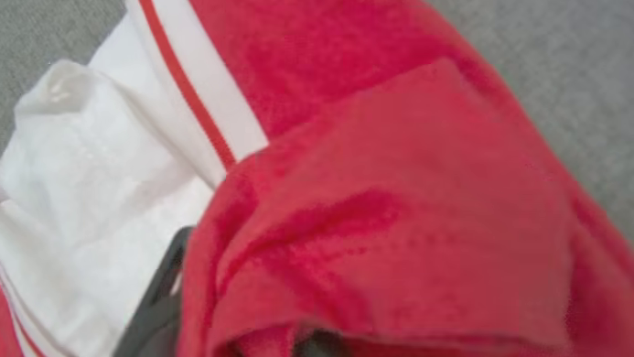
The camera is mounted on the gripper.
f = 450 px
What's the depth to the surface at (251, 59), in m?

0.127

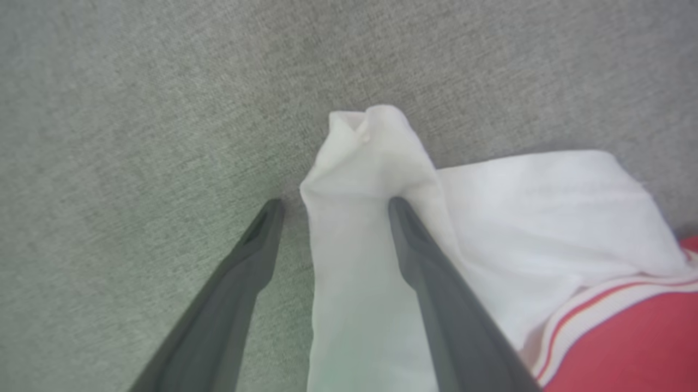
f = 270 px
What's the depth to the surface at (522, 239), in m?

0.093

